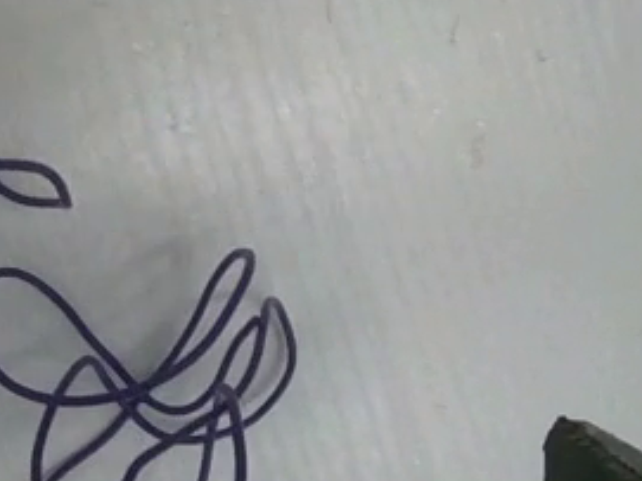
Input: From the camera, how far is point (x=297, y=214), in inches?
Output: Around 8.3 in
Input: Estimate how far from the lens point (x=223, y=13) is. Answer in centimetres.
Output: Around 20.2 cm
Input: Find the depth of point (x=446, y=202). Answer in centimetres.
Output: Around 22.0 cm
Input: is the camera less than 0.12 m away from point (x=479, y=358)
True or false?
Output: False
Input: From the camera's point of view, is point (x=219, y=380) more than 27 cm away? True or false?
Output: False
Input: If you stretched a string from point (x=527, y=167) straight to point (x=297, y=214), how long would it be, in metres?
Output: Around 0.052 m
